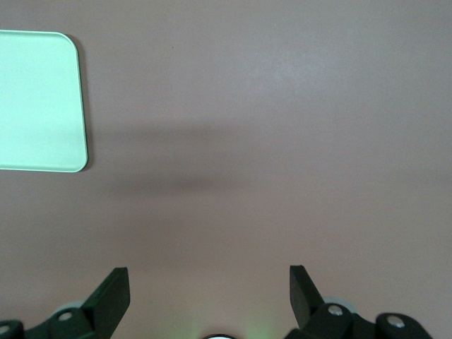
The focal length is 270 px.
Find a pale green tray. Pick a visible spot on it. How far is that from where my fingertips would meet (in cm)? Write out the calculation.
Where the fingertips would meet: pixel (209, 270), depth ≈ 16.4 cm
Pale green tray: pixel (43, 138), depth ≈ 55.9 cm
Ahead = object depth − fingertip depth = 55.9 − 16.4 = 39.5 cm
Right of the fingertips ≈ -37.0 cm
Down from the fingertips ≈ -12.7 cm
Straight-line distance = √(ahead² + right² + down²) = √(39.5² + (-37.0)² + (-12.7)²) = 55.6 cm
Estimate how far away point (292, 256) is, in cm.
61.0
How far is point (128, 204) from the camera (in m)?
0.593
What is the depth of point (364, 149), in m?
0.536
